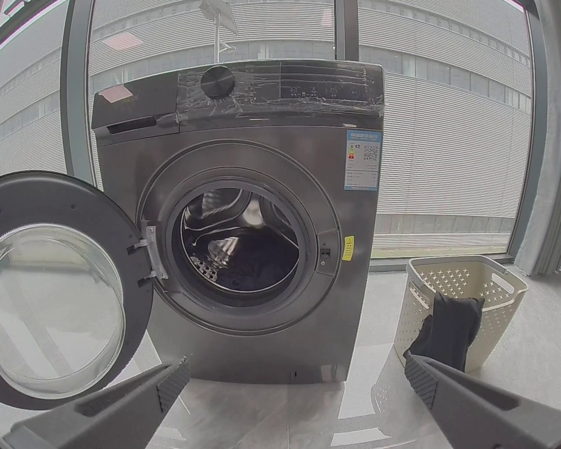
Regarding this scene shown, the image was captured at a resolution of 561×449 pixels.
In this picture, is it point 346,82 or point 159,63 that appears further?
point 159,63

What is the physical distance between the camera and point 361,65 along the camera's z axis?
1.157 feet

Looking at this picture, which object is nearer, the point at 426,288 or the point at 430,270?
the point at 426,288

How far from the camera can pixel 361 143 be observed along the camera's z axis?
0.394 metres

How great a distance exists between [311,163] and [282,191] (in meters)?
0.076

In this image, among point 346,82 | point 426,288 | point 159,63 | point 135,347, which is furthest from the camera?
point 159,63

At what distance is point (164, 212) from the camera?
0.461 metres

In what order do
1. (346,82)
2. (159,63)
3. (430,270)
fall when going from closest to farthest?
(346,82) < (430,270) < (159,63)

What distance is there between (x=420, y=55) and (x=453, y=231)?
108.9 centimetres

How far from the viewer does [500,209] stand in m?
1.212

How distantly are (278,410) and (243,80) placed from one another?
80.5cm

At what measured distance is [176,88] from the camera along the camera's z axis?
14.69 inches

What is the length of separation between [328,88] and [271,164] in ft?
0.553

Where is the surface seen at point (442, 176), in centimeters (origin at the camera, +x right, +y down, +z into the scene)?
(94.9, -30.3, 116.4)

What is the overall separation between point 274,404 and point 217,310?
0.345 meters

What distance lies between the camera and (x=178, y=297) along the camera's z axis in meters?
0.530

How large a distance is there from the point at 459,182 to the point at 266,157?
1.357m

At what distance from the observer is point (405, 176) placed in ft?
3.862

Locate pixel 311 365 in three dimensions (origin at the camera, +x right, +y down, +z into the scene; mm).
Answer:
(86, 398, 576)

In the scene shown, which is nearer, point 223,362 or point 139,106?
point 139,106

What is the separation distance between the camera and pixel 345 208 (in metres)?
0.434

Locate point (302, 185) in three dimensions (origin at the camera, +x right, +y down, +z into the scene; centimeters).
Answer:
(4.1, -7.4, 43.0)

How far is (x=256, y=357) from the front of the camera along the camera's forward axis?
57.1cm
